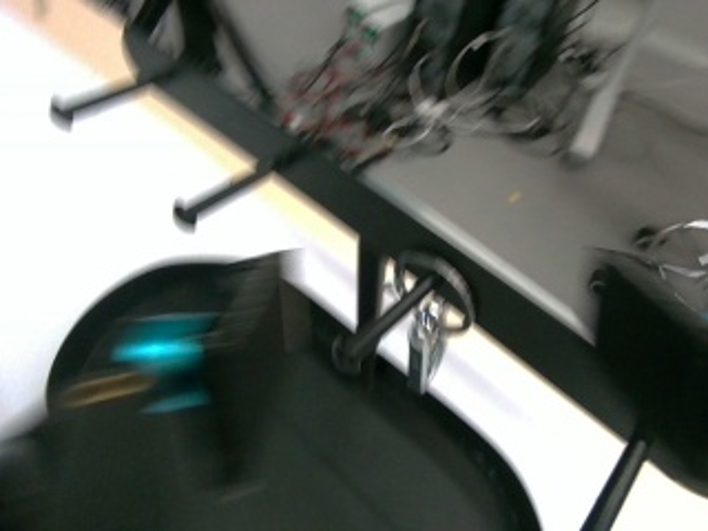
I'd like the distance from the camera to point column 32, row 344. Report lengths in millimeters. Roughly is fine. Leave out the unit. 316
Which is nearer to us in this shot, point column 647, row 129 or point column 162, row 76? point column 162, row 76
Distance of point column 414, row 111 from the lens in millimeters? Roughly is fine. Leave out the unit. 1517
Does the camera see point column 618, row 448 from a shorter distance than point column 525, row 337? no
